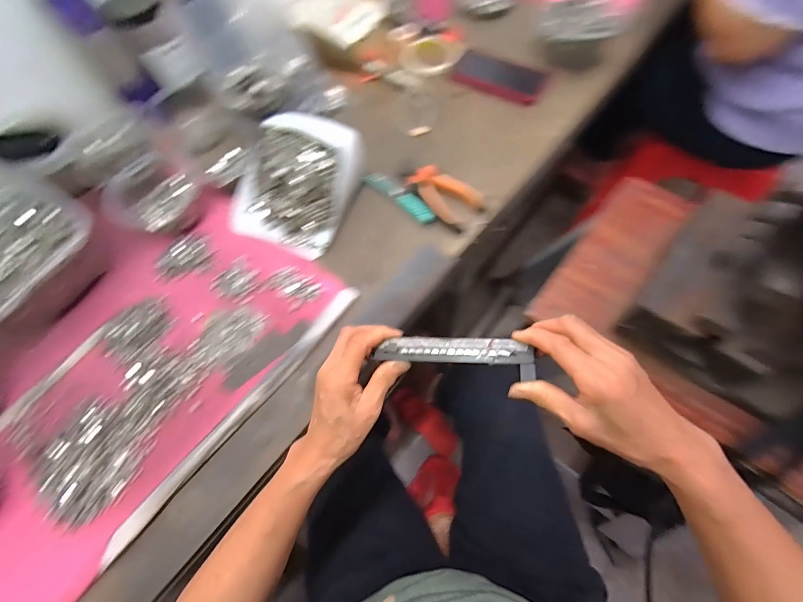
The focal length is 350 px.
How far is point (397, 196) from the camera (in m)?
0.505
